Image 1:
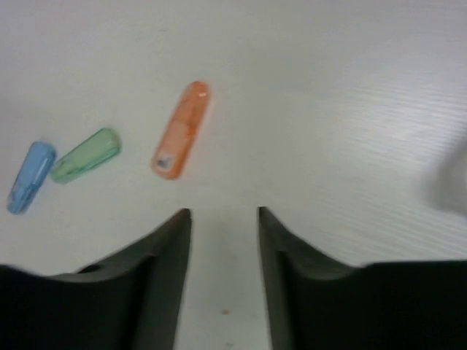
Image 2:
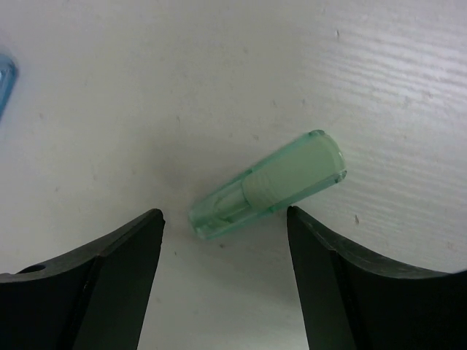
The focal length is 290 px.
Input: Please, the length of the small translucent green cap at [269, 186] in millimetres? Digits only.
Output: 88
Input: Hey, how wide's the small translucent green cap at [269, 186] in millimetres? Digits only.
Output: 26
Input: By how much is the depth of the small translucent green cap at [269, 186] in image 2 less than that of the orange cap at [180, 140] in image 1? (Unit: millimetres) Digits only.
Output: 89
